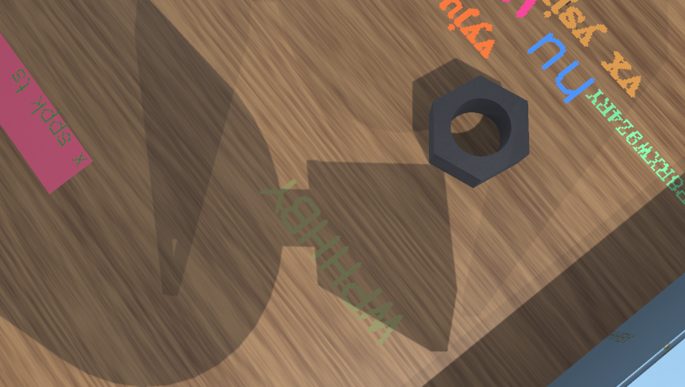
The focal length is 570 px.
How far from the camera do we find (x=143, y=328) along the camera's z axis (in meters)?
0.17

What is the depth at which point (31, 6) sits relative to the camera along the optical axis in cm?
18.3

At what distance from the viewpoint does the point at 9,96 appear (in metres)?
0.18

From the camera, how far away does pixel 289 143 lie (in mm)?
172

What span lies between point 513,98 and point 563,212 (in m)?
0.04

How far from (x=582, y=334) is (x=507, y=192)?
0.04 m

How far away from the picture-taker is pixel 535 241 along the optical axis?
0.16 metres

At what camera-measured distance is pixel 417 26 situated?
0.574 ft

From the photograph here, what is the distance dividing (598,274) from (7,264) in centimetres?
17.3

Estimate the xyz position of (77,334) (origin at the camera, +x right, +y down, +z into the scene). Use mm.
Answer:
(-77, 41, 167)

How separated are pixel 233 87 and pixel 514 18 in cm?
8.8

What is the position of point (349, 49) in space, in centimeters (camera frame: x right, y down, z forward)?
(0.2, -4.4, 17.5)

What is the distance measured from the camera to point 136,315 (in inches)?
6.56

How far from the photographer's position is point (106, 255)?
17.0cm
